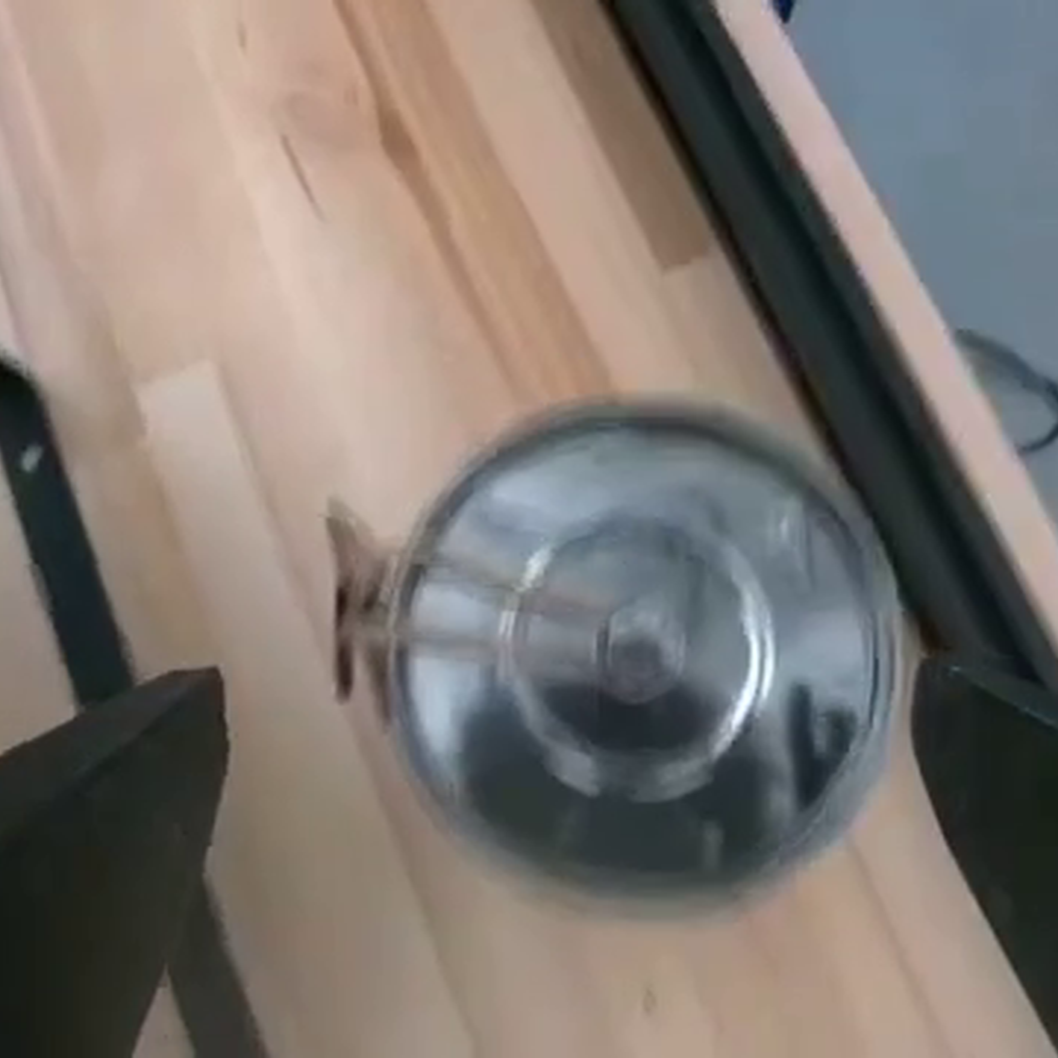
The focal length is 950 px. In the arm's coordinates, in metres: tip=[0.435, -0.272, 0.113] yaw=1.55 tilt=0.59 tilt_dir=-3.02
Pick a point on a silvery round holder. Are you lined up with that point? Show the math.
Silvery round holder: pixel (618, 633)
Spot straight below the gripper: (576, 715)
Error right in the image ≈ 0.007 m
Error up in the image ≈ 0.012 m
Image right, in the arm's axes = (cos(yaw), sin(yaw)) = (cos(1.55), sin(1.55)) = (0.021, 1.000)
Image up, in the arm's axes = (-sin(yaw), cos(yaw)) = (-1.000, 0.021)
Move = error right * image right + error up * image up = 0.007 * (0.021, 1.000) + 0.012 * (-1.000, 0.021) = (-0.012, 0.007) m
Target = tip + move = (0.435, -0.272) + (-0.012, 0.007) = (0.423, -0.265) m
Length of the move = sqrt((-0.012)^2 + 0.007^2) = 0.014 m
Lined up (within 0.02 m)? 0.014 < 0.02, so yes
